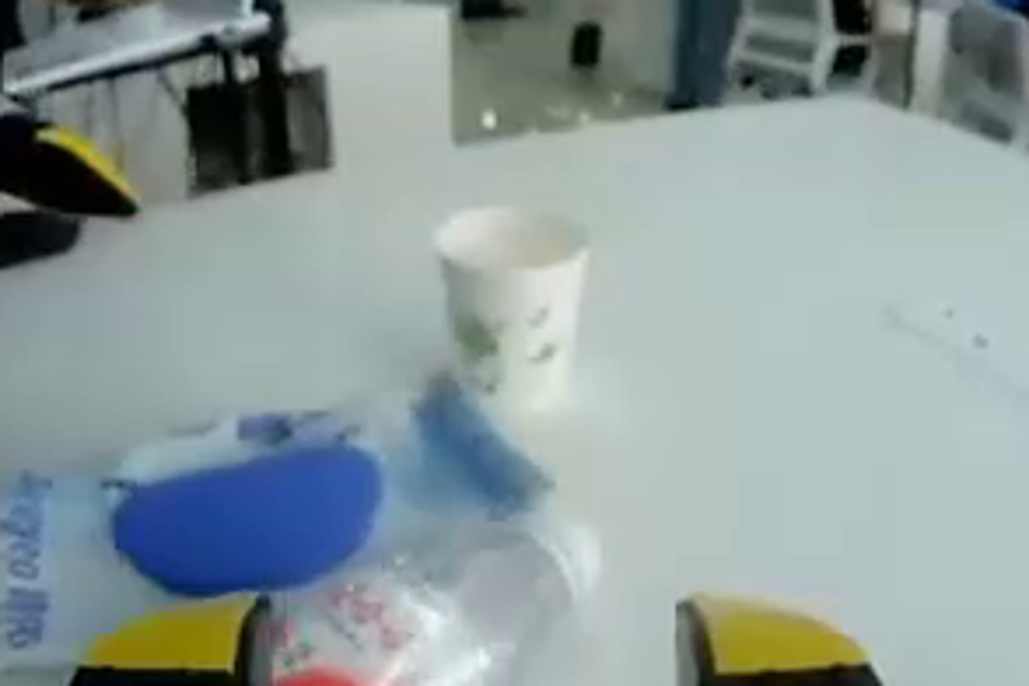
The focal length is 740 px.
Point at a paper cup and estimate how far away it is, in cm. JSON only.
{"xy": [512, 299], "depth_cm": 31.0}
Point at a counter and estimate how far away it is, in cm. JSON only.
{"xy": [1013, 512], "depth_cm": 25.3}
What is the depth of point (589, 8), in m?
4.919
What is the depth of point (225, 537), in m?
0.258
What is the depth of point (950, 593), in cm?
22.3
